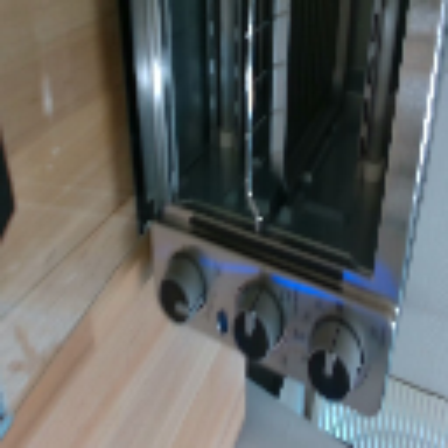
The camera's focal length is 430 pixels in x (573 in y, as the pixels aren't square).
Prompt: Find the true width of the round knob seen at 337,358. (Unit: centimeters) Just the number.
Response: 3.4

Prompt: Tell me the distance from the viewpoint to the round knob seen at 337,358. (Unit: centimeters) Just the number.
Response: 28.8

